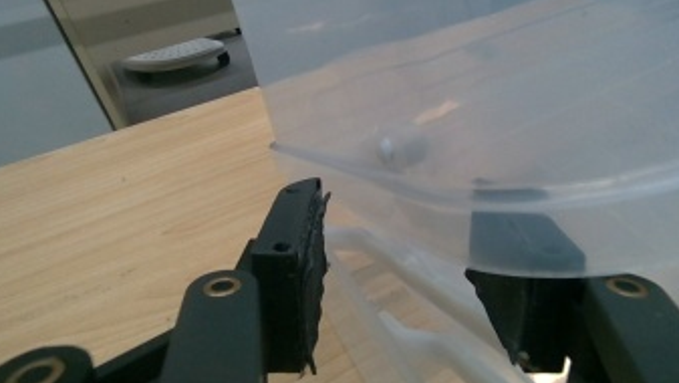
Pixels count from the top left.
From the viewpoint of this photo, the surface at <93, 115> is 1.312 metres away.
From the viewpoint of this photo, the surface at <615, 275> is 0.071 metres away.
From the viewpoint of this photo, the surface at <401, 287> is 0.281 metres away.
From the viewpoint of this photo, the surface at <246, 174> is 0.386 metres away.
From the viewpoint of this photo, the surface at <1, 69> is 1.143 metres away.
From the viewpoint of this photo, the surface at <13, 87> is 1.178 metres away.
